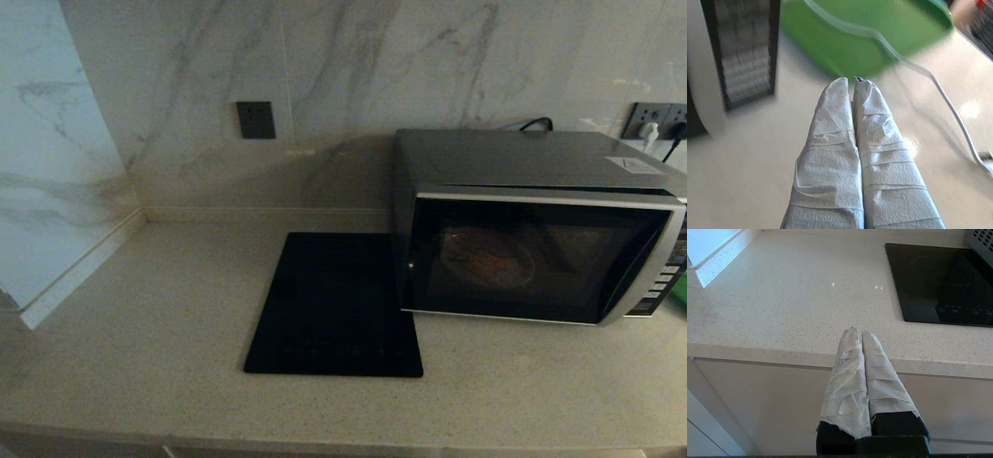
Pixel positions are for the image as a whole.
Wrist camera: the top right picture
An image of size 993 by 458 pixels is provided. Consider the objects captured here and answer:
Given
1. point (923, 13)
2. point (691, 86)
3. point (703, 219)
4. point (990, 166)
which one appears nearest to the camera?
point (691, 86)

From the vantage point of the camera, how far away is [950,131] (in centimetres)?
62.5

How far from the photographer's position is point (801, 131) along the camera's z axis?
0.554 m

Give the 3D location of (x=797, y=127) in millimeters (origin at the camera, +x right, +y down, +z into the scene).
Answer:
(-80, 25, 557)

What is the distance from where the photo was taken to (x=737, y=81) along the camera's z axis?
43.3 cm

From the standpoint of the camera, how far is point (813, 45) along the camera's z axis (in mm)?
697

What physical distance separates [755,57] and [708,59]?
0.108m

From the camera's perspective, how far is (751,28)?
37.1cm

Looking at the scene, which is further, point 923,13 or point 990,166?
point 923,13

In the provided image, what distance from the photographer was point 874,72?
689 mm

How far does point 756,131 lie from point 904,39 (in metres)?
0.455

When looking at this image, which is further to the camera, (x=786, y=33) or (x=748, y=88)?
(x=786, y=33)

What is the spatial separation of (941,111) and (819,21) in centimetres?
36.1

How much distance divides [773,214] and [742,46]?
0.256 metres

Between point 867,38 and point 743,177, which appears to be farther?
point 867,38

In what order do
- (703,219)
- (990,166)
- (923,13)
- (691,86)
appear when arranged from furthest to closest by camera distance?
(923,13) > (990,166) > (703,219) > (691,86)

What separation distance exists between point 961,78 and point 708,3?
0.583 metres

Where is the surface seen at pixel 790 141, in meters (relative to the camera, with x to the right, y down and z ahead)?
(-0.089, 0.048, 0.538)

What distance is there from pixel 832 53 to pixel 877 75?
0.375 feet

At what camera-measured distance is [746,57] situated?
0.406 meters

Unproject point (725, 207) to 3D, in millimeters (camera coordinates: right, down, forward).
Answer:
(-174, 140, 451)

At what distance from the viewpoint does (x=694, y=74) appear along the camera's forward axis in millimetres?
315

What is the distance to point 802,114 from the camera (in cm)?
57.6
